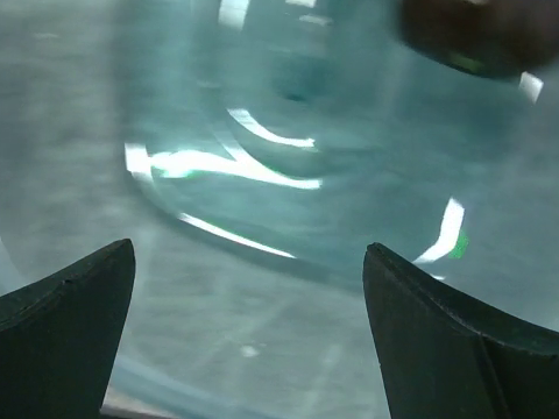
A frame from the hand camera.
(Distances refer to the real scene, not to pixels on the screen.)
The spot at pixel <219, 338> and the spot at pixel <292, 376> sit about 5.1 cm from each other.
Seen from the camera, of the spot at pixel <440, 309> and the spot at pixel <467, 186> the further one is the spot at pixel <467, 186>.
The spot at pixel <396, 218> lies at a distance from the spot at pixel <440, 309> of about 13.5 cm.
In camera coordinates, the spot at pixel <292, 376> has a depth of 28.6 cm.
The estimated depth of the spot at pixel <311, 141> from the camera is 21.8 cm.
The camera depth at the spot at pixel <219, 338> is 28.8 cm.
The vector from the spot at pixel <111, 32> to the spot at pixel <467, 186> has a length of 18.5 cm.
